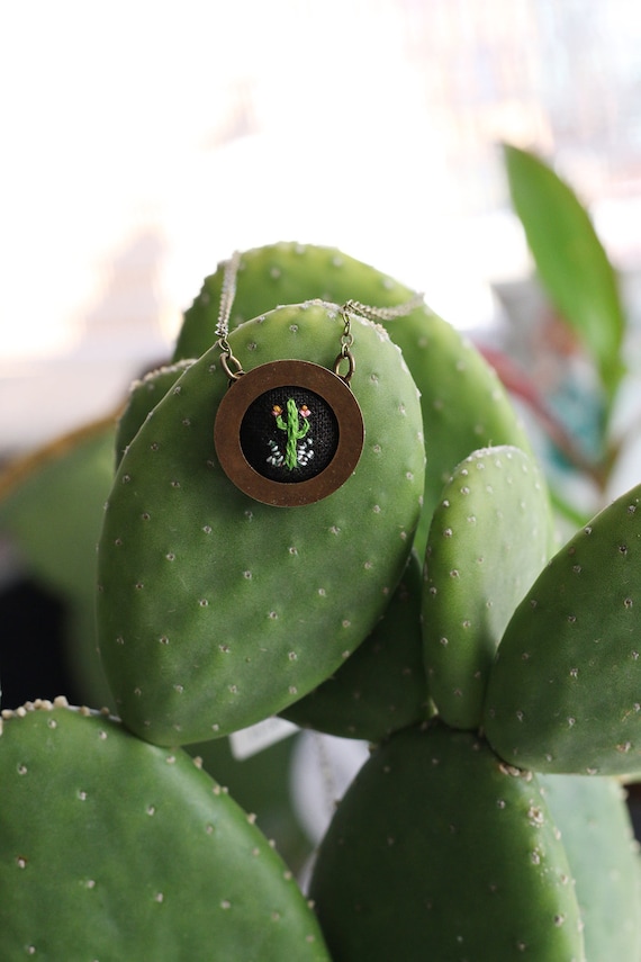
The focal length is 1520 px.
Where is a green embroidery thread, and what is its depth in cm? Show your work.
Location: (292, 434)
Endpoints: (290, 470), (292, 397)
Size in the image = sqrt((292 - 290)^2 + (470 - 397)^2) = 73 px
Actual size: about 1.9 cm
Distance from the camera = focal length * actual size / size in the image = 1520 * 1.9 / 73 = 39.6 cm
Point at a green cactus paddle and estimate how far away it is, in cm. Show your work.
Location: (243, 557)
Endpoints: (145, 736), (371, 324)
Size in the image = sqrt((371 - 145)^2 + (736 - 324)^2) = 470 px
Actual size: about 12.6 cm
Distance from the camera = focal length * actual size / size in the image = 1520 * 12.6 / 470 = 40.7 cm
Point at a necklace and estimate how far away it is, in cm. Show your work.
Location: (290, 414)
Endpoints: (274, 504), (346, 302)
Size in the image = sqrt((346 - 274)^2 + (504 - 302)^2) = 214 px
Actual size: about 5.5 cm
Distance from the camera = focal length * actual size / size in the image = 1520 * 5.5 / 214 = 39.1 cm
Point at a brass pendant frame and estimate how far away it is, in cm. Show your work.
Location: (306, 383)
Endpoints: (216, 452), (360, 411)
Size in the image = sqrt((360 - 216)^2 + (452 - 411)^2) = 150 px
Actual size: about 3.8 cm
Distance from the camera = focal length * actual size / size in the image = 1520 * 3.8 / 150 = 38.5 cm
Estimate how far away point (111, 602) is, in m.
0.409
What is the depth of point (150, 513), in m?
0.399
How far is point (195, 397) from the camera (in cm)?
39.6
